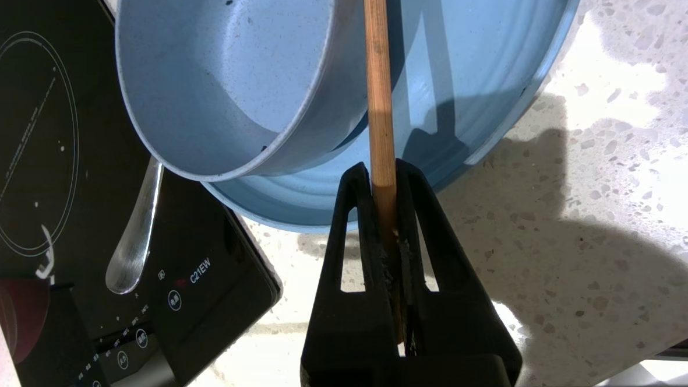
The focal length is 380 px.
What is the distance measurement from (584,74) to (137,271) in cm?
28.2

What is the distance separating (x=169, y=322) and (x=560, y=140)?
0.244m

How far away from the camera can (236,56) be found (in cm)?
20.3

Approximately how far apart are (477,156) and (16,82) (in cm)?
43.2

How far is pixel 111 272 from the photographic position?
28.2 centimetres

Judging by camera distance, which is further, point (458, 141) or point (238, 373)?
point (238, 373)

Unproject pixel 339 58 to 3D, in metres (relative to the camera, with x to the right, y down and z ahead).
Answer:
(-0.001, -0.043, 0.121)

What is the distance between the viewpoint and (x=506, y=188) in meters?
0.145

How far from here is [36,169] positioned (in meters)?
0.343

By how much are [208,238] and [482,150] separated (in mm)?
165

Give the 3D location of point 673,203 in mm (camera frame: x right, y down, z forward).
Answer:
(106, 3, 118)

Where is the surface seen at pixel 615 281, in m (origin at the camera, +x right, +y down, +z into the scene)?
(0.094, 0.030, 0.128)

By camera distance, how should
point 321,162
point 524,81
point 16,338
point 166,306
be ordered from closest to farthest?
point 524,81, point 321,162, point 166,306, point 16,338

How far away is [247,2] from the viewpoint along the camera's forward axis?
0.197 m

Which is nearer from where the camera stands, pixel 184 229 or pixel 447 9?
pixel 447 9

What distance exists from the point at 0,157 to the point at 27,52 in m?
0.113

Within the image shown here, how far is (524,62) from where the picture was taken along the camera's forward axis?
12.8cm

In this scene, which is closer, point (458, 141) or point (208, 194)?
point (458, 141)

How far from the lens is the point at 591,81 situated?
0.129m

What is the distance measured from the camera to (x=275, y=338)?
207 mm

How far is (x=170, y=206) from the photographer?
245 mm

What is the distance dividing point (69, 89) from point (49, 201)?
0.100m

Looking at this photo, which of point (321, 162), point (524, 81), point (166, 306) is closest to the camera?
point (524, 81)
